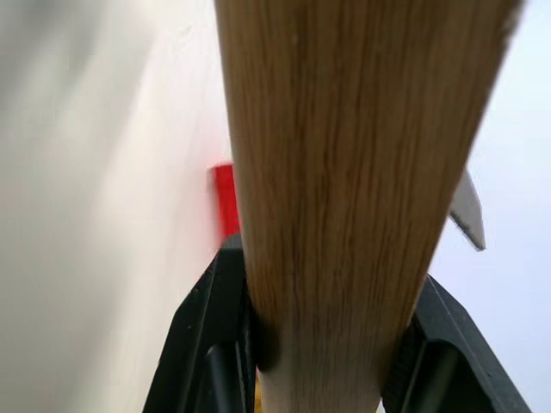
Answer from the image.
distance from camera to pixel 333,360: 6.6 cm.
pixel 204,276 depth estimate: 7.0 cm.
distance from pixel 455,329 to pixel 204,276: 4.9 cm.
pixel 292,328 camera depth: 6.2 cm.
